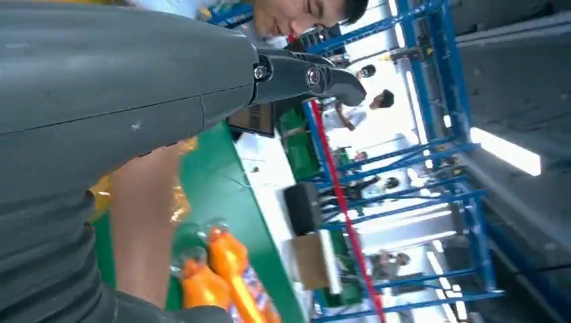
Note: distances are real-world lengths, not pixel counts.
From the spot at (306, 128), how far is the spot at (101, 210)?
84.6 inches
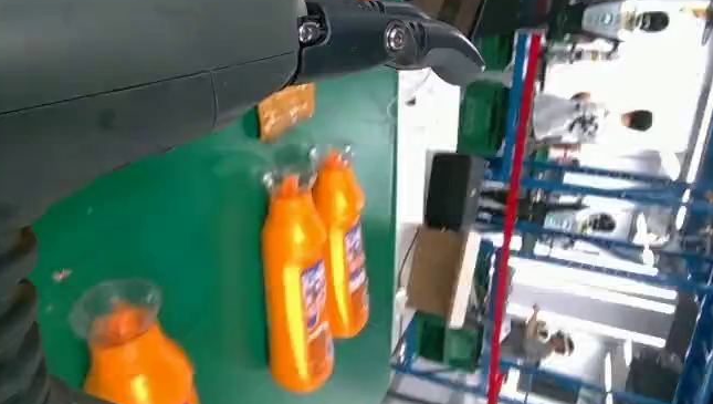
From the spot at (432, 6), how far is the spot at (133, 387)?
29.7 inches
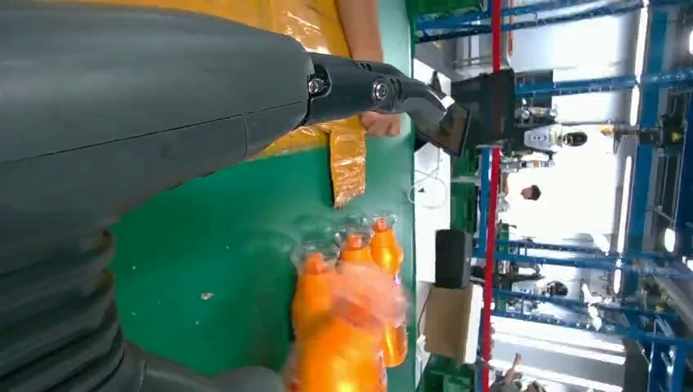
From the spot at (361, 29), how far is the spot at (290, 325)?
17.3 inches
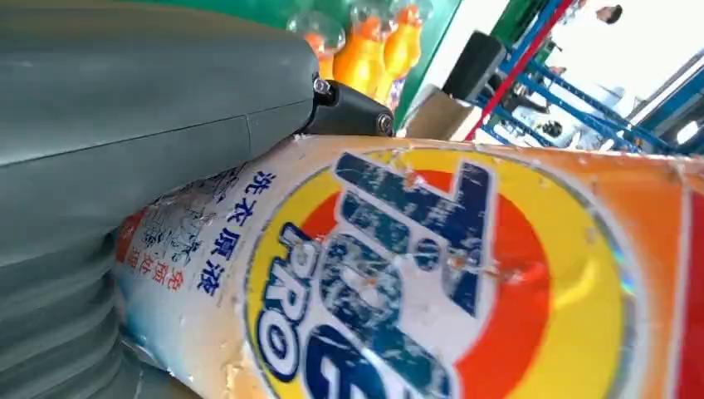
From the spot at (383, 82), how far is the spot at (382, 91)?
0.6 inches
